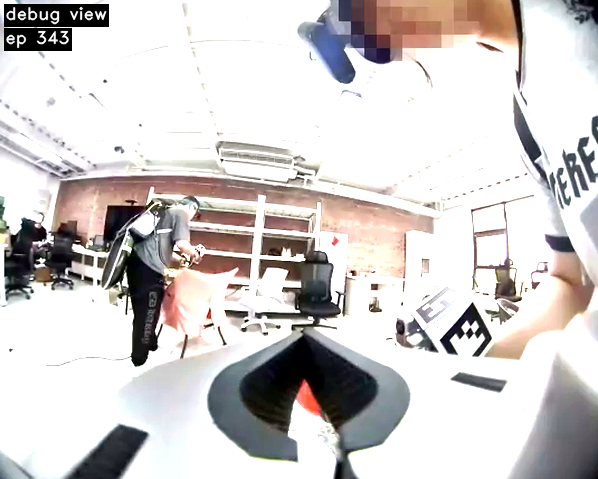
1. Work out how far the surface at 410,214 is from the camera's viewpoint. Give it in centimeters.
Approx. 402cm.
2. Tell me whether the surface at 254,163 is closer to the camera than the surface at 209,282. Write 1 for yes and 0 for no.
0
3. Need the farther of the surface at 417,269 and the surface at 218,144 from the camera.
The surface at 417,269.
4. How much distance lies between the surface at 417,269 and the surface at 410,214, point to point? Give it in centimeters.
Approx. 143cm.
